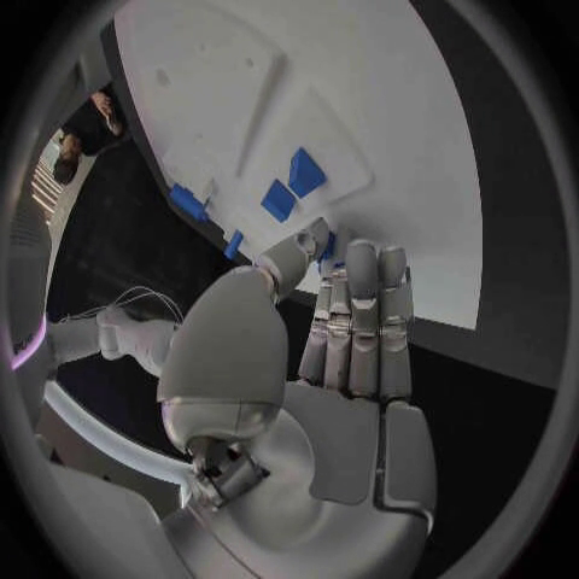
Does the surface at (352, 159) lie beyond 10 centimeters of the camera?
No.
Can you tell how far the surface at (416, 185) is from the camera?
6.5 centimeters.
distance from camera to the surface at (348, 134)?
6.5 centimeters.
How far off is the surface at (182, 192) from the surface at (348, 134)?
24.8 centimeters.
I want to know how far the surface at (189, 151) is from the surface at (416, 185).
19.3 centimeters.
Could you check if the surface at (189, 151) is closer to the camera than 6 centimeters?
No.
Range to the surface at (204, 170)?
15.3 centimeters.
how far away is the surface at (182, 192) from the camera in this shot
20.5 centimeters.
